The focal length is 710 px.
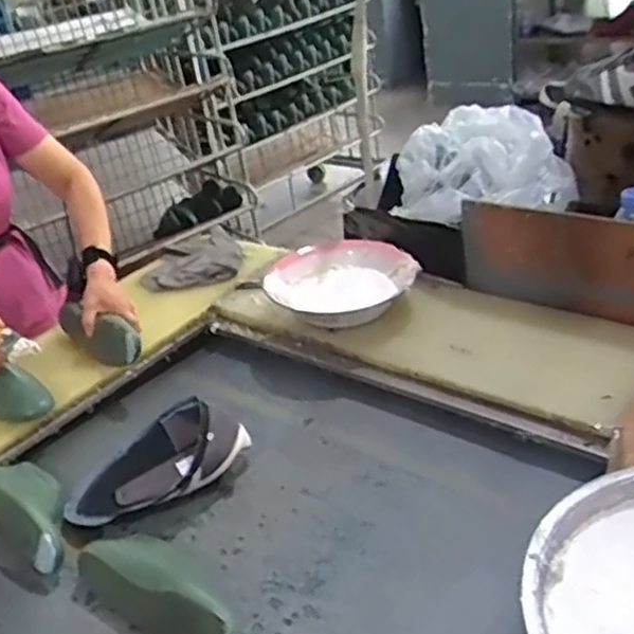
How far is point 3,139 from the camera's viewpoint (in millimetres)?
1252

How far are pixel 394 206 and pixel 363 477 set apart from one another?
565mm

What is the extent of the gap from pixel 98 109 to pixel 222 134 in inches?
18.29

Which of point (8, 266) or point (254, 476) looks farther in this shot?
point (8, 266)

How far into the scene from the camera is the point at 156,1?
2649 millimetres

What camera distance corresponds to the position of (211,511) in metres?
0.94

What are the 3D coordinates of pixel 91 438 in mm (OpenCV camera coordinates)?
(-349, 189, 1090)

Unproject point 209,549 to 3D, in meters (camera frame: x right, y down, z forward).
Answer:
(-0.135, 0.290, 0.880)

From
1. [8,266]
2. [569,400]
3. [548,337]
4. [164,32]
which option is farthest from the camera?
[164,32]

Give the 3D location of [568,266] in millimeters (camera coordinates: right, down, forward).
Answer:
(399, -80, 1135)

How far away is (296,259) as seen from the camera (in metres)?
1.31

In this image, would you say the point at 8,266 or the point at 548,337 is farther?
the point at 8,266

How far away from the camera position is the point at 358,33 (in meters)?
1.29

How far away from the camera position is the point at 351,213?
4.765 feet

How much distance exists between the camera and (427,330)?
3.755 feet

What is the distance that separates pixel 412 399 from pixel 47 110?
205.7 centimetres

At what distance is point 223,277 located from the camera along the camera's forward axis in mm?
1433

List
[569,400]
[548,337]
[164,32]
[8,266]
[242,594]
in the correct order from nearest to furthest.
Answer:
[242,594], [569,400], [548,337], [8,266], [164,32]

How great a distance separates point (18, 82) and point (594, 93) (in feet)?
6.43

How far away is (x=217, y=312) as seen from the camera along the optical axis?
4.424 feet

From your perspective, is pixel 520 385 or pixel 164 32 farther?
pixel 164 32

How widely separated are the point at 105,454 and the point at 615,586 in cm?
70.7

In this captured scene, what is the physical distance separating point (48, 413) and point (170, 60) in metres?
1.87
